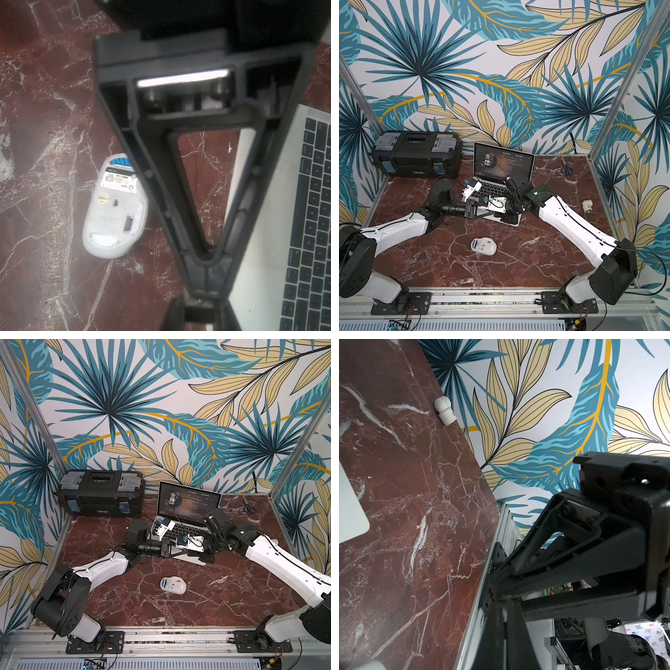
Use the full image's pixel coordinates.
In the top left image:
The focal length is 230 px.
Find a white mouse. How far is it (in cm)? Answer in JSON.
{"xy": [113, 218], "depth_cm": 24.9}
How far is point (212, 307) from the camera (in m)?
0.088
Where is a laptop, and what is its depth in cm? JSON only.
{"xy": [326, 232], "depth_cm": 31.7}
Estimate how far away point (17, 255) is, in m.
0.258
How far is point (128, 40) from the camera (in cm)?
6.6
